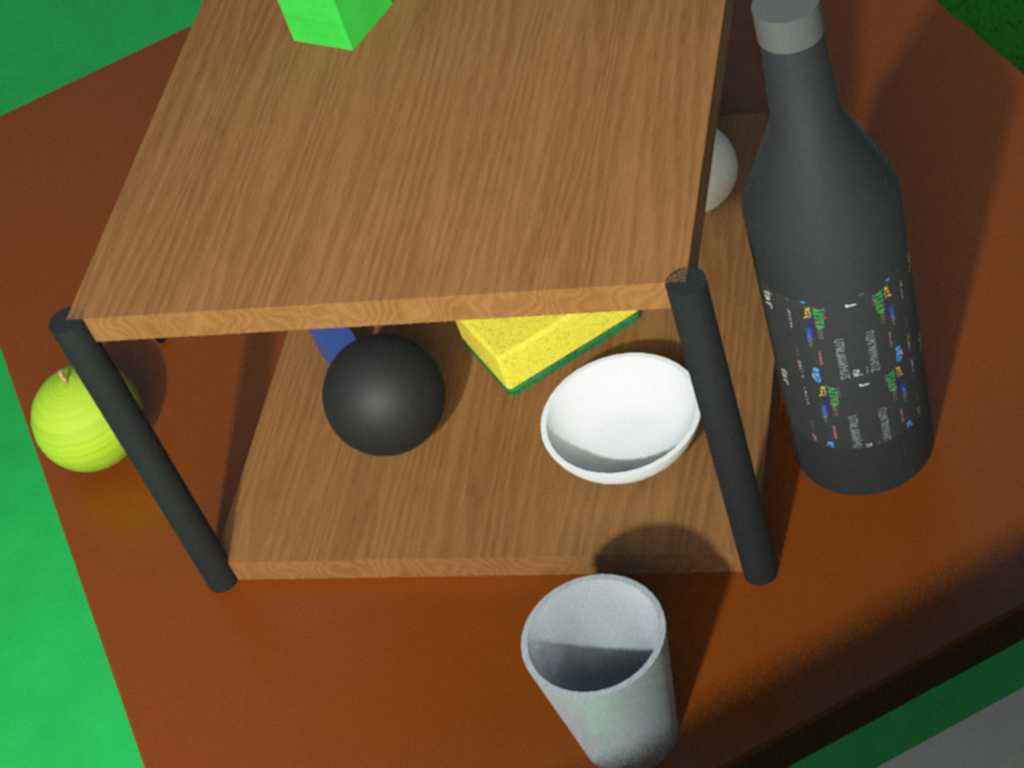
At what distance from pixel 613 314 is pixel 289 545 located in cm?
23.1

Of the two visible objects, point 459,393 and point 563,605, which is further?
point 459,393

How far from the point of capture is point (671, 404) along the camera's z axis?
1.057 metres

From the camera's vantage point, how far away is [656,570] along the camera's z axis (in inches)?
39.80

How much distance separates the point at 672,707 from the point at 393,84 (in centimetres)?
35.4

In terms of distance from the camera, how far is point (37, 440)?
1148 mm

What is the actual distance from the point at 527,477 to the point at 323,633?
0.143 metres

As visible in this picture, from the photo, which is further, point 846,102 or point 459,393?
point 846,102

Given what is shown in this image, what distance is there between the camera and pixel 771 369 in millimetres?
1067

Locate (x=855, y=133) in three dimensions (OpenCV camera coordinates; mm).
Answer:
(159, -116, 871)

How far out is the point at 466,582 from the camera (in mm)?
1041

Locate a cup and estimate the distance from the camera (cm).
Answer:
(601, 654), 94.3 cm

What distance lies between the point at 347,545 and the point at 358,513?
23 mm

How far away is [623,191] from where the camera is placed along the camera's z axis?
0.892 m

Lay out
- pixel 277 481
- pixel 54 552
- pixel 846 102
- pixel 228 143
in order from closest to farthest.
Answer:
1. pixel 228 143
2. pixel 277 481
3. pixel 846 102
4. pixel 54 552

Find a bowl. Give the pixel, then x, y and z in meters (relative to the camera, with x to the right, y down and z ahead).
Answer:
(621, 418), at (0.062, 0.020, 1.065)

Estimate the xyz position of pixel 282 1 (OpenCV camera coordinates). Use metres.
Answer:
(-0.125, -0.208, 1.024)

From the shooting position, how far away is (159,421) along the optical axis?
1.190 meters

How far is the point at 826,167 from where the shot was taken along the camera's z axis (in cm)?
86.4
